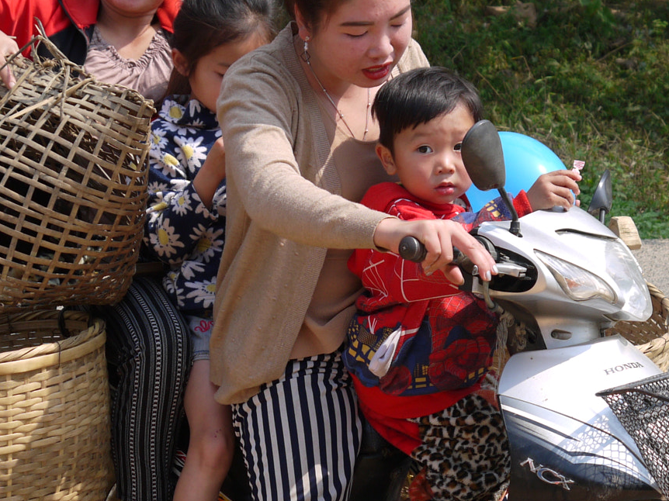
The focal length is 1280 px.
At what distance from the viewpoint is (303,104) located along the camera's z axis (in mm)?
2528

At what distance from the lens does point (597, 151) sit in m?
9.87

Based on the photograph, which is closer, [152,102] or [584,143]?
[152,102]

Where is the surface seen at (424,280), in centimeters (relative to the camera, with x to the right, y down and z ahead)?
(16, 5, 228)

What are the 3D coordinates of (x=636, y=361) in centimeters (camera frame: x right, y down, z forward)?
(54, 20, 224)

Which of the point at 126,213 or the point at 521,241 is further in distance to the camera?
the point at 126,213

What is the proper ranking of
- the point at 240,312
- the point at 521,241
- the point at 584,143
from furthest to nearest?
the point at 584,143
the point at 240,312
the point at 521,241

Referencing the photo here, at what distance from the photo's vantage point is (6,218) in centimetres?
251

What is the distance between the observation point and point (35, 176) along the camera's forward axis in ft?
8.30

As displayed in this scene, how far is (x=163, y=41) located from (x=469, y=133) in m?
1.48

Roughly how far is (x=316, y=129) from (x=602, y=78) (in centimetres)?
957

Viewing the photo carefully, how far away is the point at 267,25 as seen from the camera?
302 centimetres

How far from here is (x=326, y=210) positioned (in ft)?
7.12

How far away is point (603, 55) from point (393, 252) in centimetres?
1057

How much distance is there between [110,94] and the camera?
266 cm

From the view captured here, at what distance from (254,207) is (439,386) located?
0.46 metres

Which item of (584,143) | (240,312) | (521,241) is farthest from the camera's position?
(584,143)

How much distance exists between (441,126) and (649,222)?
6.49m

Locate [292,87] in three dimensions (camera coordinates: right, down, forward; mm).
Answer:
(-78, -313, 2520)

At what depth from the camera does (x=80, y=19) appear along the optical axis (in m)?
3.25

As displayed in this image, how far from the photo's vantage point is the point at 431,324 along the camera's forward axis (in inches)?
90.7

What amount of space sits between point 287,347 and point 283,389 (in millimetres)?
103

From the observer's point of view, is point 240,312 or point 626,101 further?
point 626,101
